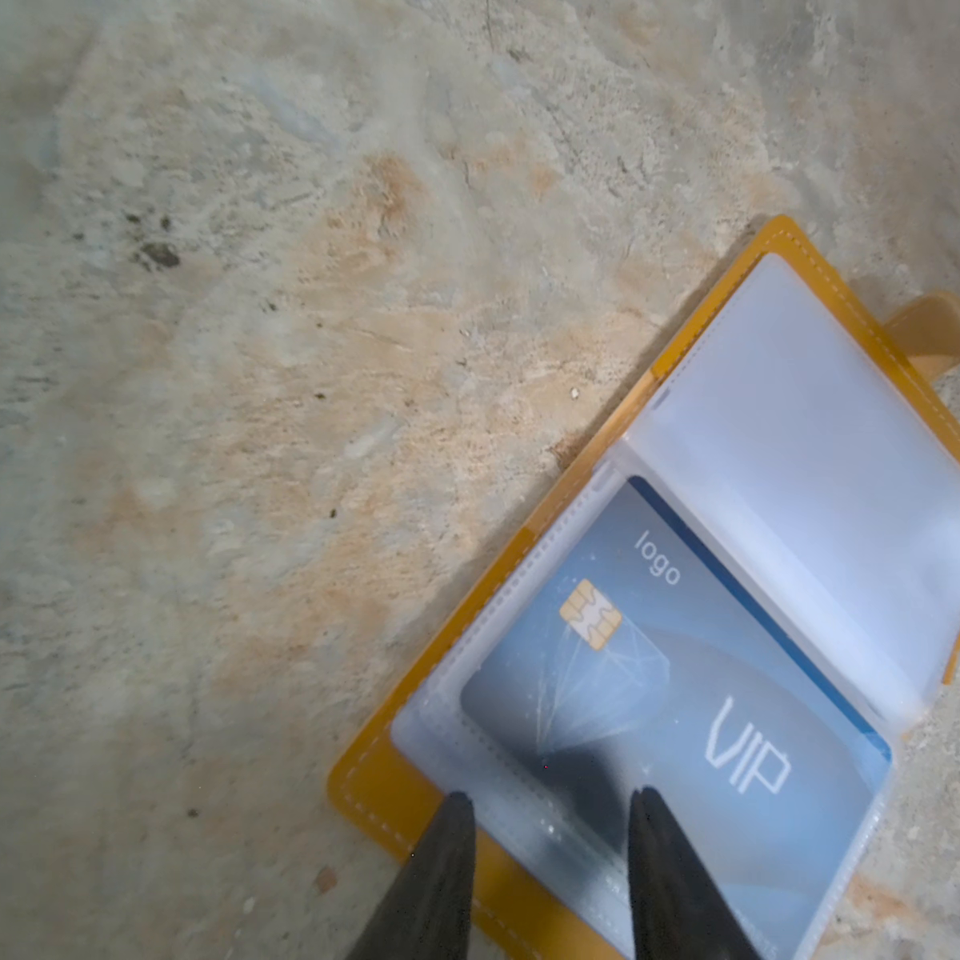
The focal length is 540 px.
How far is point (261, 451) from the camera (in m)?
0.10
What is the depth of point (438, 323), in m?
0.11
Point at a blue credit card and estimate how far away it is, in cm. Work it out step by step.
Pixel: (643, 682)
Edge pixels: (542, 586), (839, 866)
Span in pixels = sqrt((839 - 542)**2 + (866 - 586)**2) = 408 px
Physical span ~ 8.6 cm
Distance from the camera = focal length * physical span / span in pixels = 540 * 8.6 / 408 = 11.4 cm
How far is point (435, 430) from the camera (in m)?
0.11
